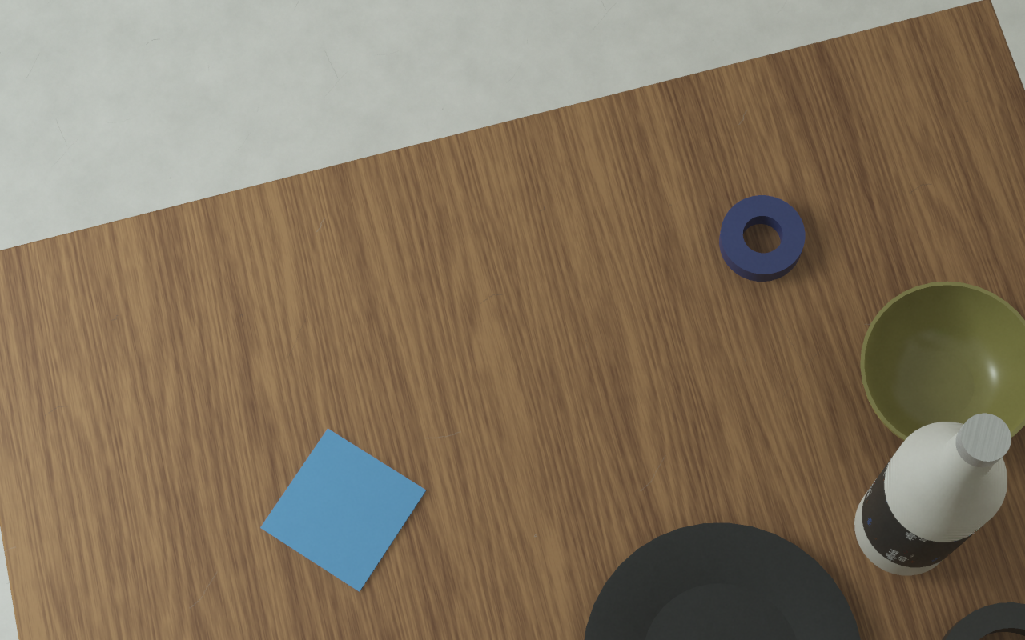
Before I do anything, I need to know how wide the tile is. Round it.
0.1 meters
how far between the roll of tape at 768,216 and the bottle at 934,494
Round it.
0.3 meters
Would the roll of tape at 768,216 make it through a 0.15 meters-wide passage? Yes or no?
yes
What's the distance to the roll of tape at 768,216 from the camera position? Round it.
1.4 meters
